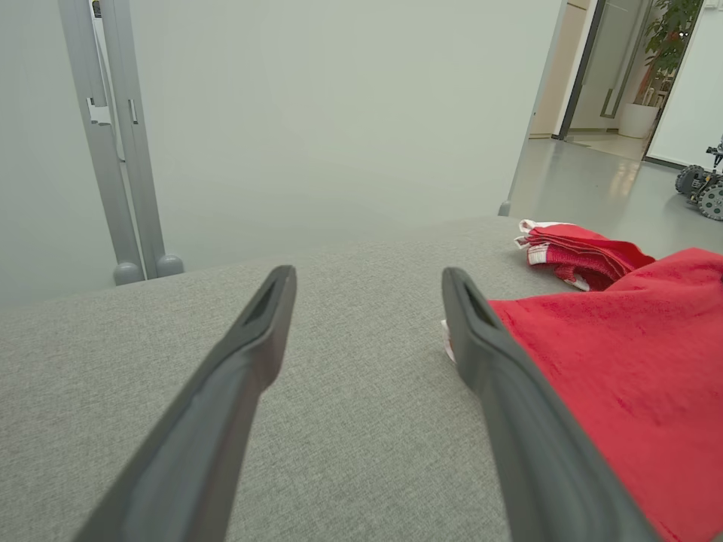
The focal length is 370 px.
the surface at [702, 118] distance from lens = 296 centimetres
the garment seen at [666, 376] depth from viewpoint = 26 centimetres
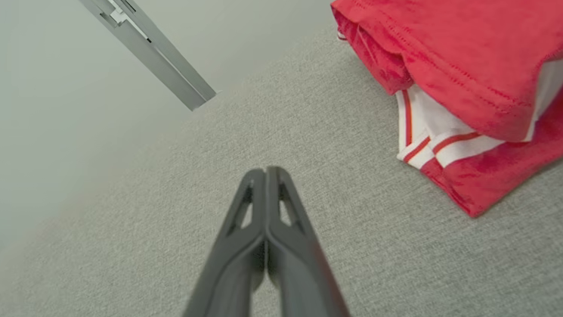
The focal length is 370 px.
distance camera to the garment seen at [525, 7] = 16 centimetres
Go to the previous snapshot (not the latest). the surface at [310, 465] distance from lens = 21 centimetres
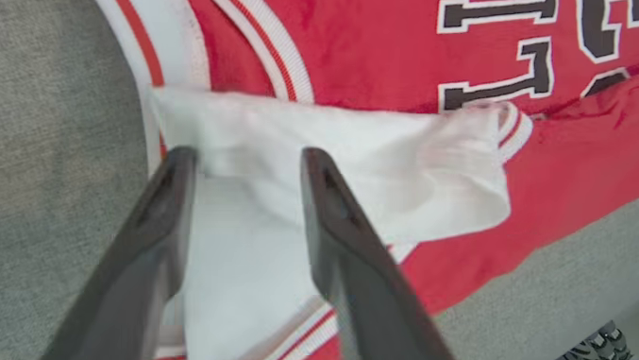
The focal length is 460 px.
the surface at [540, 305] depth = 27 centimetres
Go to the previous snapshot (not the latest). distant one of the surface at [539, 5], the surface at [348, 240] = the surface at [348, 240]
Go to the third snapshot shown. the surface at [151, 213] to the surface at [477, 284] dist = 17 centimetres
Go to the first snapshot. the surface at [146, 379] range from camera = 25 centimetres
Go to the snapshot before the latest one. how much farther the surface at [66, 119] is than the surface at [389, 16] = 57 centimetres
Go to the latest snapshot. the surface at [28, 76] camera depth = 12 centimetres
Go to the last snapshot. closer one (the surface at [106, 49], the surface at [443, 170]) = the surface at [106, 49]
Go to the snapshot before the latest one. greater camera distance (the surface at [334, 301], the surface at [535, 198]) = the surface at [535, 198]
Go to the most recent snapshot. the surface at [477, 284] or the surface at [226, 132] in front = the surface at [226, 132]
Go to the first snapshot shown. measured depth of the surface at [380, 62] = 72 centimetres
